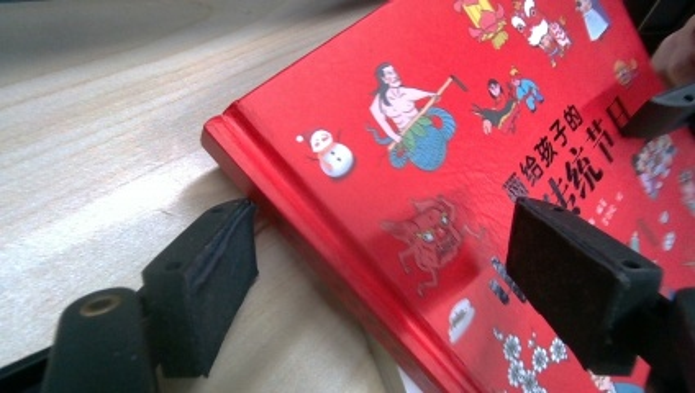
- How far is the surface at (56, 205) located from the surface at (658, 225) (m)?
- 0.214m
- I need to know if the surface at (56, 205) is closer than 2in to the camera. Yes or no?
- no
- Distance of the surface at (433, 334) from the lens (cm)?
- Estimated at 8.7cm.
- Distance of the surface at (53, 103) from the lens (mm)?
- 94mm.
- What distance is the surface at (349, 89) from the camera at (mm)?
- I'd say 87mm.
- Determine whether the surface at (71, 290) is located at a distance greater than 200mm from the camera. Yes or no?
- no
